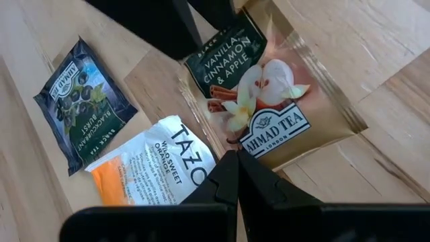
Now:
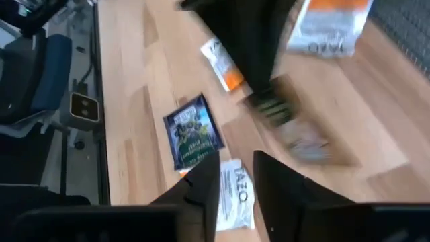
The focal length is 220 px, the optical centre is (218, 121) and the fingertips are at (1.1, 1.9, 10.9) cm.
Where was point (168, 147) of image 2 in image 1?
[54, 141]
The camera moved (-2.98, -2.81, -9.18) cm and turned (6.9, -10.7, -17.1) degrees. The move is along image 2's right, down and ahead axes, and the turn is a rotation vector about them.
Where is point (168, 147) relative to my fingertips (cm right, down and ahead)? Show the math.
Match in image 1: (54, 141)
Lens distortion: small
Without the rotation = (54, 141) rotated by (-6.9, 10.7, 17.1) degrees = (107, 125)
Disparity in x = 107 − 168 = -61 px
Pixels from centre = 107 − 218 = -111 px
Depth = (focal length × move right − pixels from centre × move ahead) ÷ disparity = (220 × (-2.98) − (-111) × (-9.18)) ÷ (-61) = (-655.6 − 1018.98) ÷ (-61) = -1674.58 ÷ (-61) = 27.5 cm
Right of the camera = (x − centre x) × depth ÷ focal length = (168 − 218) × 27.5 ÷ 220 = -6.2 cm
Down from the camera = (y − centre y) × depth ÷ focal length = (147 − 121) × 27.5 ÷ 220 = 3.2 cm
From the fingertips = (right, down, depth) − fingertips = (-6.2, 3.2, 27.5) − (1.1, 1.9, 10.9) = (-7.3, 1.3, 16.6) cm
Between the fingers? no
